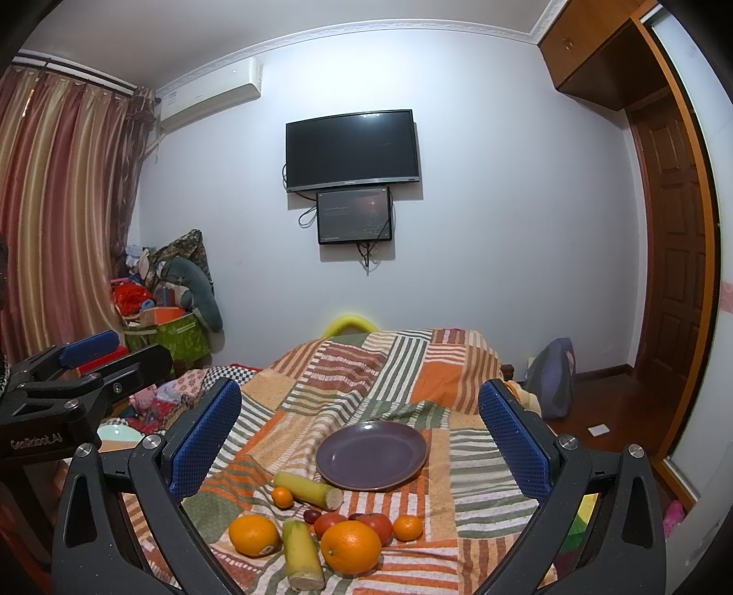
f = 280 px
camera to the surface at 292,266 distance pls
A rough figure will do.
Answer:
approximately 1.6 meters
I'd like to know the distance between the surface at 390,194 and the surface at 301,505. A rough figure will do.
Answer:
approximately 1.4 meters
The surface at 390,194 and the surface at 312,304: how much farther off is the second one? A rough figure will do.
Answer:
approximately 0.2 meters
